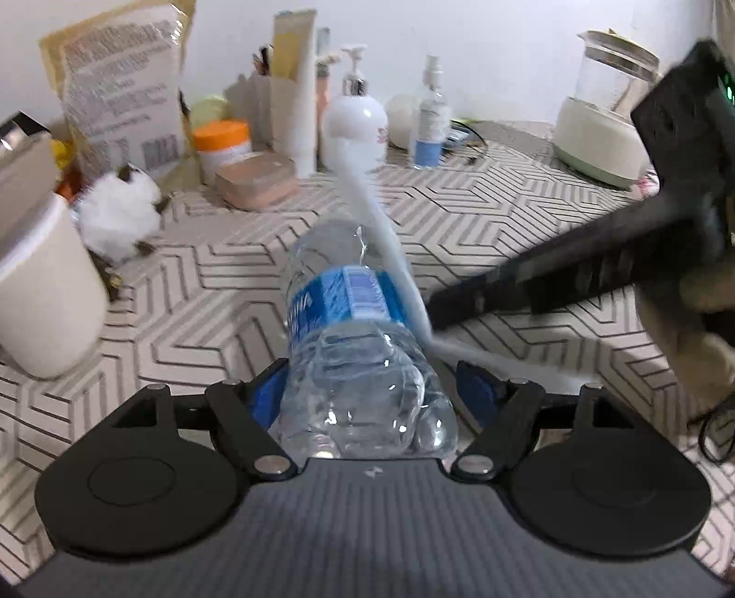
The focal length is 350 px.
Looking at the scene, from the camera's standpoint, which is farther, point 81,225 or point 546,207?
point 546,207

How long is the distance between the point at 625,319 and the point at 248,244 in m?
0.315

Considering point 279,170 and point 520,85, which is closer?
point 279,170

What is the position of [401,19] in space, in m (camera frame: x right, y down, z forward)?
(0.053, -0.447, 0.421)

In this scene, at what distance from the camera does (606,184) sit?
43.4 centimetres

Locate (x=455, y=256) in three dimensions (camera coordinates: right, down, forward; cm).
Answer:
(7.0, -3.4, 26.9)

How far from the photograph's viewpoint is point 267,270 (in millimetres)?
249

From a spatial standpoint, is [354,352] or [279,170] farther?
[279,170]

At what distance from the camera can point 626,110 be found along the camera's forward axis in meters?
0.343

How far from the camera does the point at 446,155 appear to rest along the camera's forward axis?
1.415 ft

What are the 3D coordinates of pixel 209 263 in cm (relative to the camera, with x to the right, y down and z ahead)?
(-12.5, -2.7, 25.1)

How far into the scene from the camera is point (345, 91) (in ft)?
1.070

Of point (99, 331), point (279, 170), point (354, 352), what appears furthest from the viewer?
point (279, 170)

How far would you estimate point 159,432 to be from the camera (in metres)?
0.065

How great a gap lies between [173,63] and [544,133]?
68.8cm

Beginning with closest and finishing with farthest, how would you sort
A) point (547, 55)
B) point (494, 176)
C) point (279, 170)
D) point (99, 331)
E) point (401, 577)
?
point (401, 577)
point (99, 331)
point (279, 170)
point (494, 176)
point (547, 55)

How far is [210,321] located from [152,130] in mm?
222

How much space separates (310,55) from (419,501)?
35.3cm

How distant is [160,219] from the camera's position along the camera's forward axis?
258mm

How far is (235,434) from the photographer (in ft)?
0.231

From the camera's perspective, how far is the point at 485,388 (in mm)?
104

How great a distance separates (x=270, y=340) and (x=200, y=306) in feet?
0.205

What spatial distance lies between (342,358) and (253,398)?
0.114 feet
